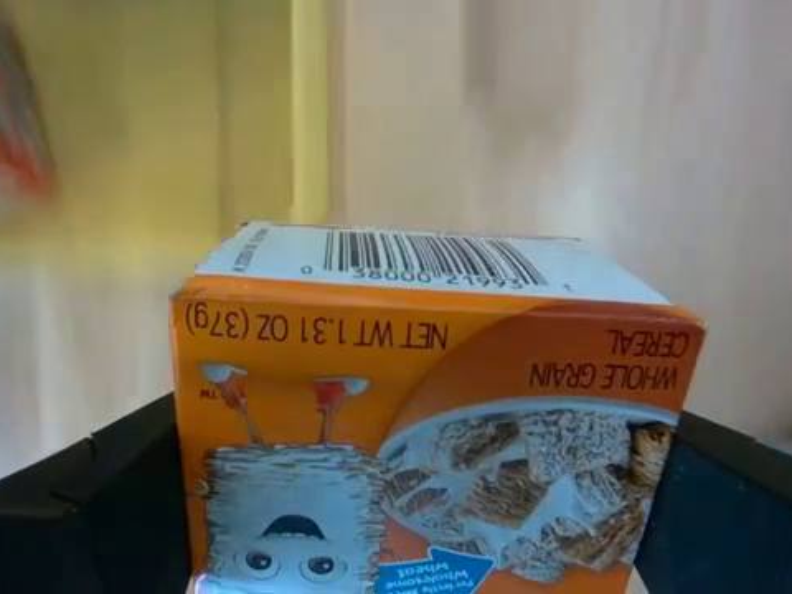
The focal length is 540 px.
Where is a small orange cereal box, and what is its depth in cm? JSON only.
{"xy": [436, 411], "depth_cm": 7.2}
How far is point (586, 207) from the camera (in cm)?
18.7
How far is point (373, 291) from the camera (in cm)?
6.9
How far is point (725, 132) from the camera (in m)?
0.180
